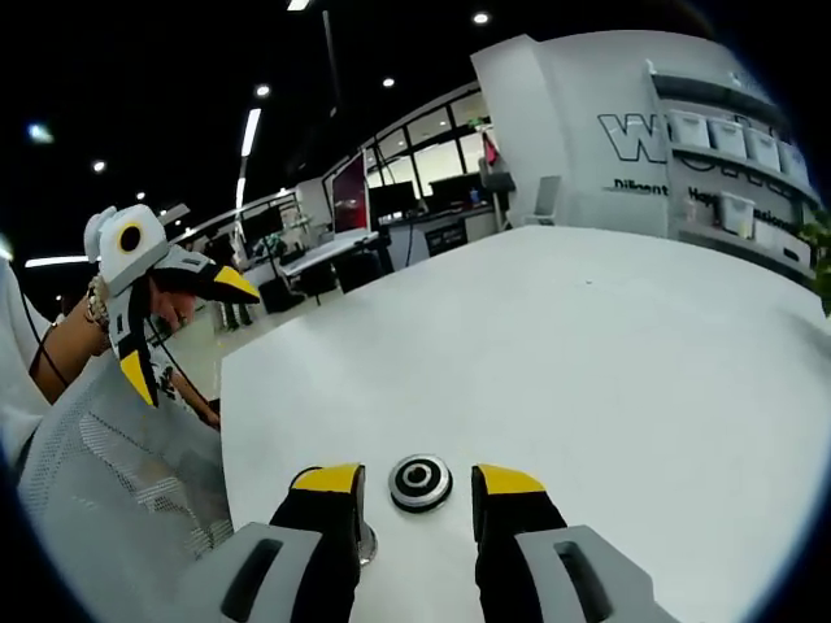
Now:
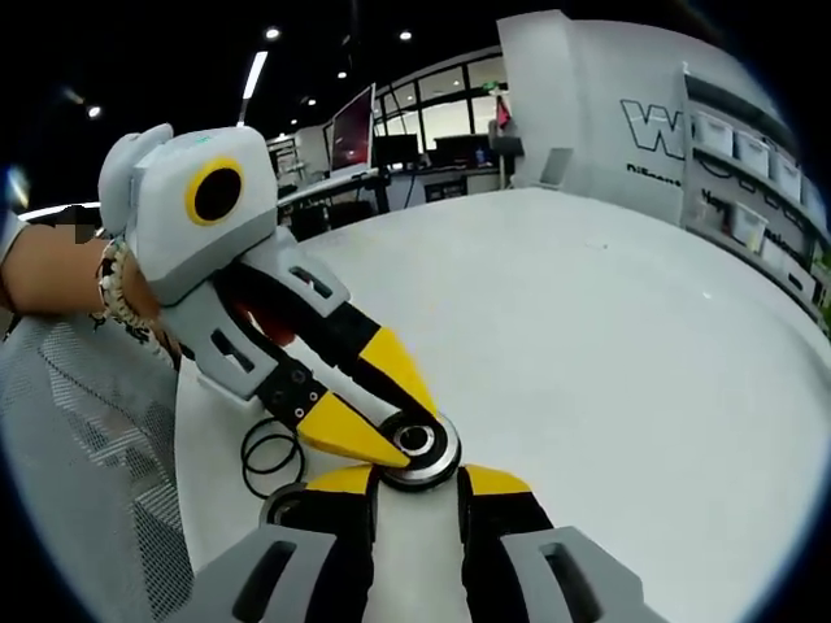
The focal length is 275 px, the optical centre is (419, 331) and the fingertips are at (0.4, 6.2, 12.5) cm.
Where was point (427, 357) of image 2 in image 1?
[434, 409]
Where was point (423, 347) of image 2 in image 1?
[434, 399]
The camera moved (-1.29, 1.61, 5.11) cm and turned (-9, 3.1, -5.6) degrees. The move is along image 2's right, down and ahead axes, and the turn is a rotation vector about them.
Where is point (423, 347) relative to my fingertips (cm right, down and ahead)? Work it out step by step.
Same point in image 1: (434, 399)
Lens distortion: small
Corrected for the turn = (434, 399) rotated by (9, -3.1, 5.6) degrees = (414, 355)
Parallax in x = 414 - 423 = -9 px, too small to triangulate
Depth ≈ 20.7 cm
Right of the camera = (x - centre x) × depth / focal length = (423 - 419) × 20.7 / 275 = 0.3 cm
Down from the camera = (y - centre y) × depth / focal length = (347 - 331) × 20.7 / 275 = 1.2 cm
From the fingertips = (right, down, depth) - fingertips = (0.3, 1.2, 20.7) - (0.4, 6.2, 12.5) = (-0.1, -5.0, 8.2) cm
Between the fingers? no
